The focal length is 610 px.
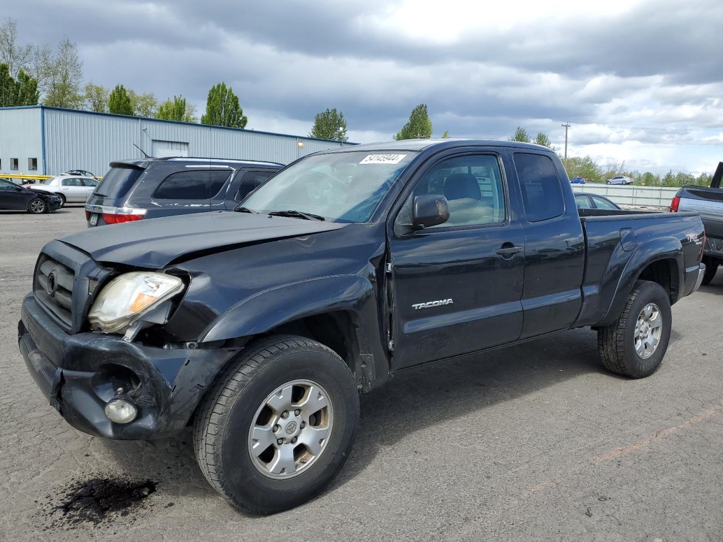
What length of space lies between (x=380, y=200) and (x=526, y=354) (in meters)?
2.97

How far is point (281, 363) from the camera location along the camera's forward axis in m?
2.79

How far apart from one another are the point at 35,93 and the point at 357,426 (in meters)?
63.8

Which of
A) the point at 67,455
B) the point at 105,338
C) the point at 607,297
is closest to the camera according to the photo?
the point at 105,338

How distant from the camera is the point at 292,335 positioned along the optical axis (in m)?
2.99

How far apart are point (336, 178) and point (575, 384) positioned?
8.64 feet

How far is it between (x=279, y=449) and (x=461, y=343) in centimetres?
139

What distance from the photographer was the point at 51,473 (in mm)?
3222

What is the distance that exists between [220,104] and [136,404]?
77.7 meters

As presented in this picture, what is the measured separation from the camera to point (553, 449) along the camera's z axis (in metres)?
3.68

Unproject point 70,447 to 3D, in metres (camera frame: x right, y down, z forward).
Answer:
(-1.69, 1.03, 3.52)

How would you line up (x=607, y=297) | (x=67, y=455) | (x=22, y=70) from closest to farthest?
(x=67, y=455)
(x=607, y=297)
(x=22, y=70)

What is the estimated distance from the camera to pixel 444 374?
5083 millimetres

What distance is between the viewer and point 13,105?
185ft

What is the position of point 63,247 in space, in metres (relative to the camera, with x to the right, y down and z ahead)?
(-1.62, -0.13, 3.29)

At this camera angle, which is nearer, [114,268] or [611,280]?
[114,268]

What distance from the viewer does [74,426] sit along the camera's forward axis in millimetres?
2759

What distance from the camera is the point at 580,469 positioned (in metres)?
3.43

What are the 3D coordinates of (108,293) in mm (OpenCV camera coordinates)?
(-1167, 102, 2790)

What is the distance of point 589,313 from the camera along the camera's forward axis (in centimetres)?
464

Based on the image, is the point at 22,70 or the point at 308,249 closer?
the point at 308,249

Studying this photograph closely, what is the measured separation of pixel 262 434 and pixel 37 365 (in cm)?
122

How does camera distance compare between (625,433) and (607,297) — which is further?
(607,297)
